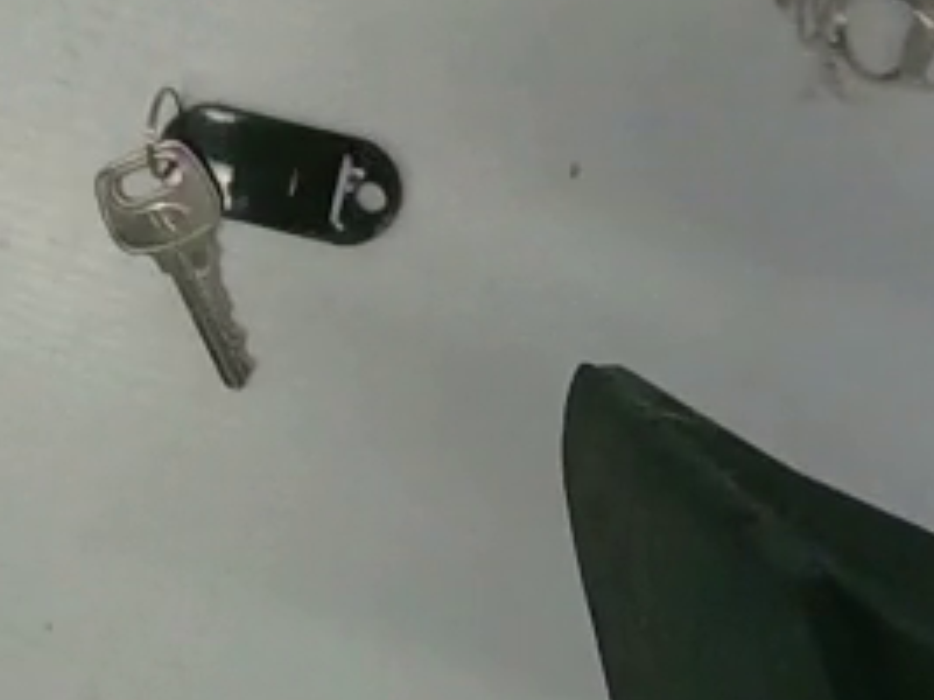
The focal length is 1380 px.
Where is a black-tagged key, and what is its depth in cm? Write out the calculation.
Pixel: (327, 187)
Opposite edges: (202, 157), (400, 202)
Span in the image = √((400 - 202)² + (202 - 157)²) = 203 px
Actual span ≈ 4.0 cm
Distance from the camera = focal length · actual span / span in the image = 1380 · 4.0 / 203 = 27.2 cm
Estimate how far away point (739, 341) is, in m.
0.272
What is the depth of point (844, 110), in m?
0.260
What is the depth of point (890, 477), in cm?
27.5
